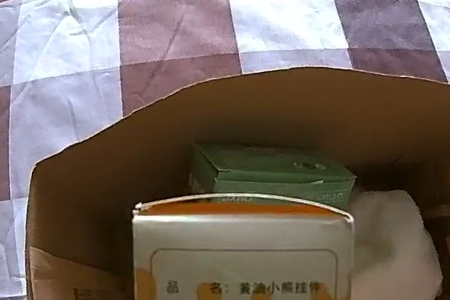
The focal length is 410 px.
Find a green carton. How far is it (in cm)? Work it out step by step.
Position in the image: (296, 173)
Opposite edges: (192, 165), (354, 182)
Size in the image = √((354 − 192)² + (182 − 165)²) = 163 px
Actual size ≈ 8.2 cm
Depth = focal length × actual size / size in the image = 410 × 8.2 / 163 = 20.6 cm
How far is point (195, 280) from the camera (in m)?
0.08
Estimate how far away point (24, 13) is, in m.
0.31
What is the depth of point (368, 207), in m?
0.25
